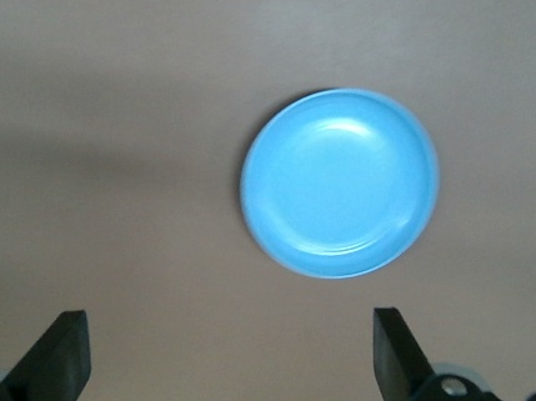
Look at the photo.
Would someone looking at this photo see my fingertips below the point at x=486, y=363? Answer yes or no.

no

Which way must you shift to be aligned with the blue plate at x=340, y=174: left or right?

right

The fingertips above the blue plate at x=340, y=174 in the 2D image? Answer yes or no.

no

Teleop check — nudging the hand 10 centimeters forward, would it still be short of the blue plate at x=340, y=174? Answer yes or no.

yes

